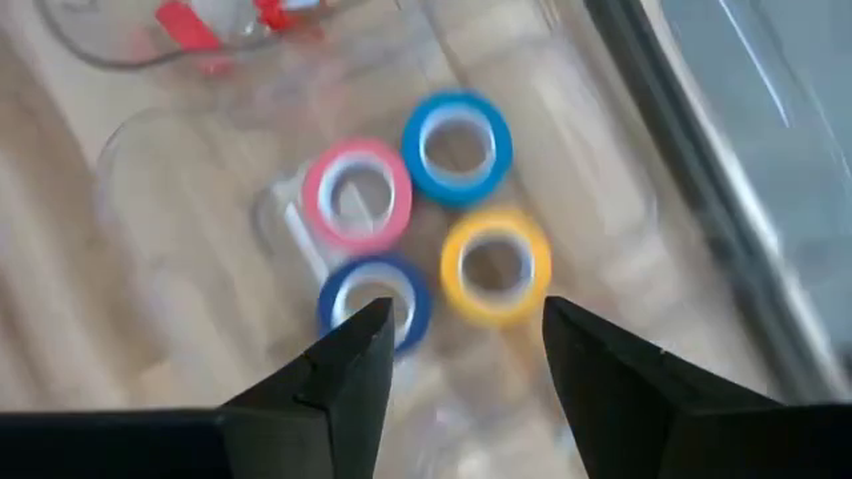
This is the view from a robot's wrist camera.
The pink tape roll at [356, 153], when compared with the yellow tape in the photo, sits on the left.
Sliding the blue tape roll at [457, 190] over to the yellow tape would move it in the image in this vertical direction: down.
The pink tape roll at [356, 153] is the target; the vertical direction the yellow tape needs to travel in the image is up.
